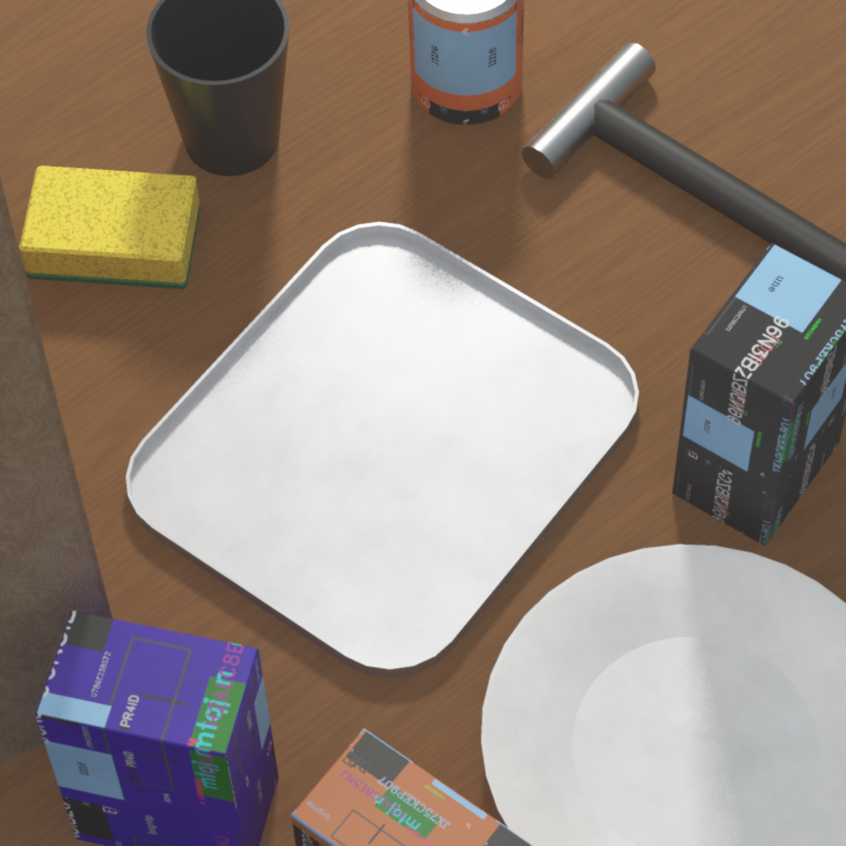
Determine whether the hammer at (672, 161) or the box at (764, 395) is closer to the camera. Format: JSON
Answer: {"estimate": "box"}
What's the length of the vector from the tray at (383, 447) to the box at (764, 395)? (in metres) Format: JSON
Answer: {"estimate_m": 0.27}
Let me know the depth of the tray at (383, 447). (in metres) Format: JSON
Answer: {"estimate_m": 1.59}
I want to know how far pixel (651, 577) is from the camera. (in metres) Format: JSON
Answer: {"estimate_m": 1.52}
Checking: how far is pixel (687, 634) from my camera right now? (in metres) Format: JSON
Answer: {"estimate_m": 1.51}
